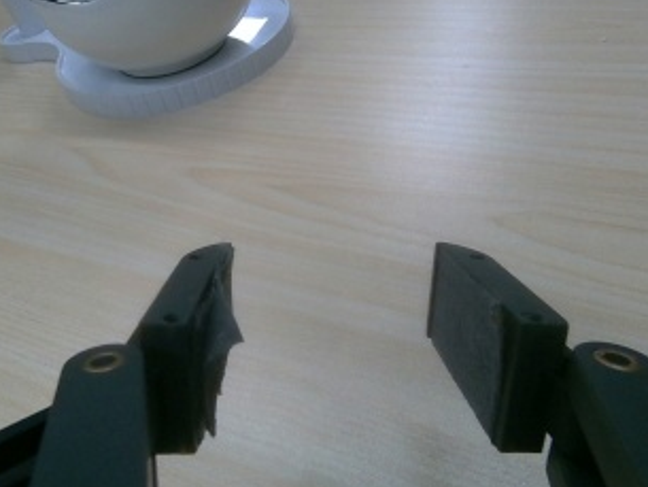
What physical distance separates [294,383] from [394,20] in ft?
0.858

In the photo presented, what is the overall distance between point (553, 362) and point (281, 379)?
0.329ft

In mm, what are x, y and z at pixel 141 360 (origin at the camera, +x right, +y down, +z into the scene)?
(-27, 17, 66)

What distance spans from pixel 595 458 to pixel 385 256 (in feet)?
0.416

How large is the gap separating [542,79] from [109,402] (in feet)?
0.859

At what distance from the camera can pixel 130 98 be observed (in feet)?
0.895

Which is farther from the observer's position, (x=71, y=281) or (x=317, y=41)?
(x=317, y=41)

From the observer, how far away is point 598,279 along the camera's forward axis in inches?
6.65

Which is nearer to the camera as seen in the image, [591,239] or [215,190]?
[591,239]

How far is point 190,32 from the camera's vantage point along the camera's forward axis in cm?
25.3

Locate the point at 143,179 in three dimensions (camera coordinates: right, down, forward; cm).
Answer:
(-9.6, -3.4, 23.9)

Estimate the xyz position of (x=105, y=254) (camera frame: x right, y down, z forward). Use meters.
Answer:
(-0.101, 0.005, 0.206)

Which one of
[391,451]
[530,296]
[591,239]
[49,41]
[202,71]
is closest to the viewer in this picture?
[530,296]

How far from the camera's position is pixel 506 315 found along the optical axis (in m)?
0.077

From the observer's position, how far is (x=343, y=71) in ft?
0.927

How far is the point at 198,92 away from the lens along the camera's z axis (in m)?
0.277

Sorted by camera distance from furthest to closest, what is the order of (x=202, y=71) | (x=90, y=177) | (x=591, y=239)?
1. (x=202, y=71)
2. (x=90, y=177)
3. (x=591, y=239)

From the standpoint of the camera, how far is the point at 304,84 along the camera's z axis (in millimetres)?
279

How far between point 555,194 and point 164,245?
0.555 ft

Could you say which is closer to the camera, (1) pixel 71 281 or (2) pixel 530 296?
(2) pixel 530 296

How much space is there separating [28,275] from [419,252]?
17.5 cm

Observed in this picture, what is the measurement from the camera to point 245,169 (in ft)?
0.765

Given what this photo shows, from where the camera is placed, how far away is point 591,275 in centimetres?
17.0
